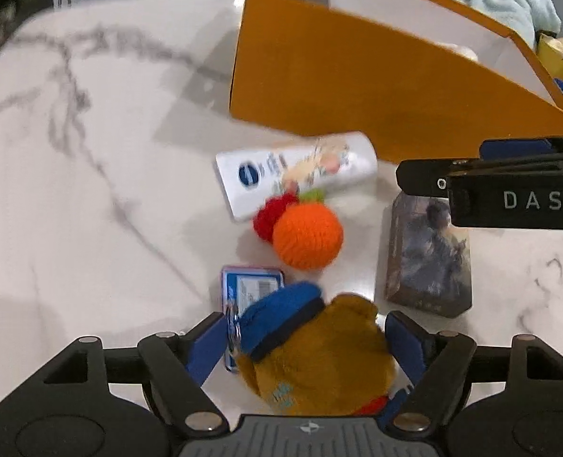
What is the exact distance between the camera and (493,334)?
0.223m

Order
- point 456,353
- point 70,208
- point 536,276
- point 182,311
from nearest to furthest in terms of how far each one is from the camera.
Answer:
1. point 456,353
2. point 182,311
3. point 70,208
4. point 536,276

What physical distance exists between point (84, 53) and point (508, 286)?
1.626ft

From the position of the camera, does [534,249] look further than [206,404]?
Yes

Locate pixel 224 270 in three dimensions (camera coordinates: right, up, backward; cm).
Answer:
(-3.4, -2.4, -20.4)

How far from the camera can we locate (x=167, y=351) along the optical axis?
0.297 feet

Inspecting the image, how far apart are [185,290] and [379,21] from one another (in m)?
0.388

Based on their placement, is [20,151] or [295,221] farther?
[20,151]

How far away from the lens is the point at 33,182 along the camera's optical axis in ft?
0.742

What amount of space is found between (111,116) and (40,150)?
0.071 metres

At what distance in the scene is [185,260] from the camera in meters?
0.216

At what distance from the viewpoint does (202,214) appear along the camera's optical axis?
238mm

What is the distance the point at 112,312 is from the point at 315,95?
0.209 m

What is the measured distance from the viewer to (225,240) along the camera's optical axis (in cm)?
23.0

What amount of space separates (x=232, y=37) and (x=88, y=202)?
275 millimetres

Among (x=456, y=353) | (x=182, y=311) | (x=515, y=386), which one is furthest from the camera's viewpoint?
(x=182, y=311)

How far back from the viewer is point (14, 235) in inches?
7.89

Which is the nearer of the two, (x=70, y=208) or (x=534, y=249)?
(x=70, y=208)

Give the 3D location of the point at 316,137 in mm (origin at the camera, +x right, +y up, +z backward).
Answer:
(29, 77, -294)

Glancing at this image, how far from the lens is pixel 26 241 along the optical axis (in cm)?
20.0

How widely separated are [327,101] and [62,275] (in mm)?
227

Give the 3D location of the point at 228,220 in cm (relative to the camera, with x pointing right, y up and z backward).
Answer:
(-3.6, 0.6, -23.9)

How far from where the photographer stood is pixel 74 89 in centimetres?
29.1
